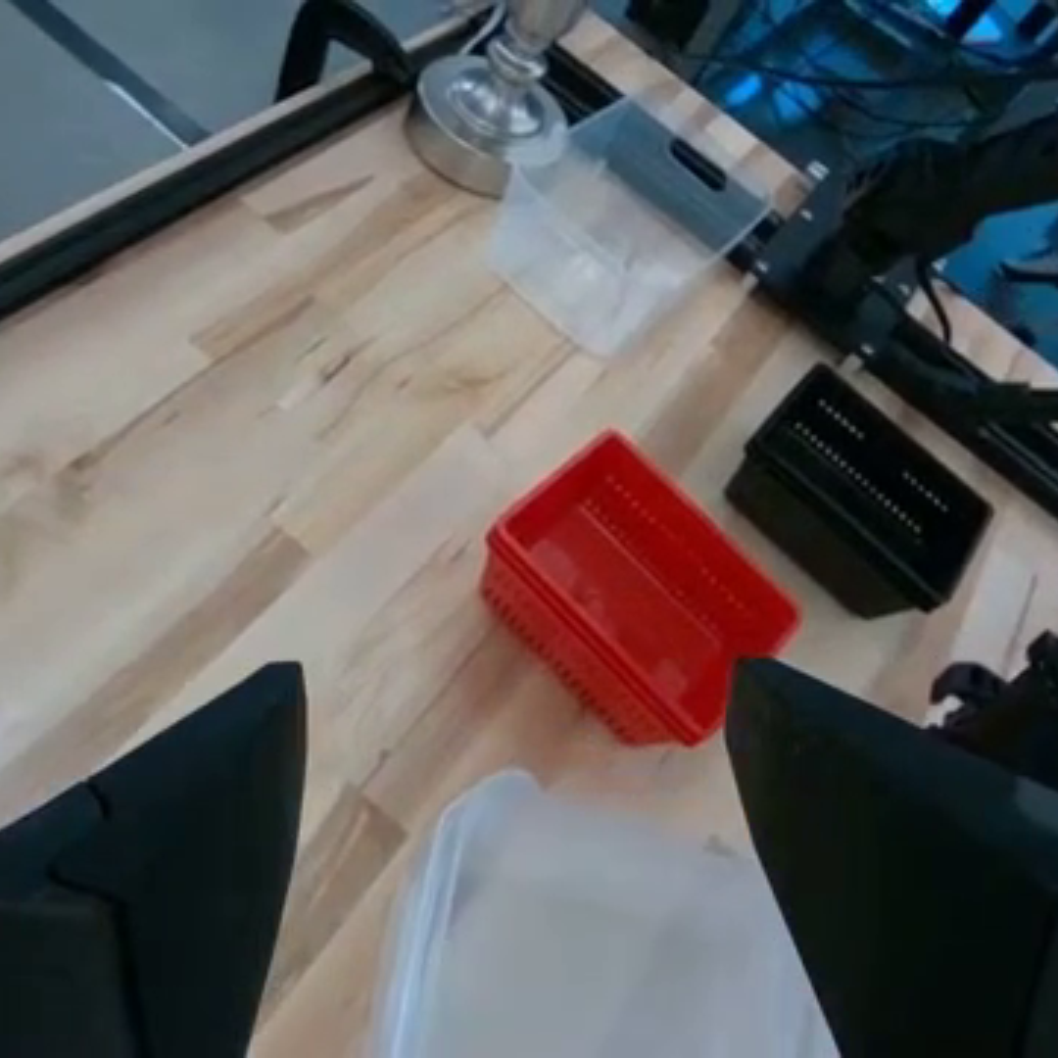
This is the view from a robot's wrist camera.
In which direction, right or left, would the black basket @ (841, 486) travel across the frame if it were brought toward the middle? Left.
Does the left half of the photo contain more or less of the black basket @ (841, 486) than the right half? Less.
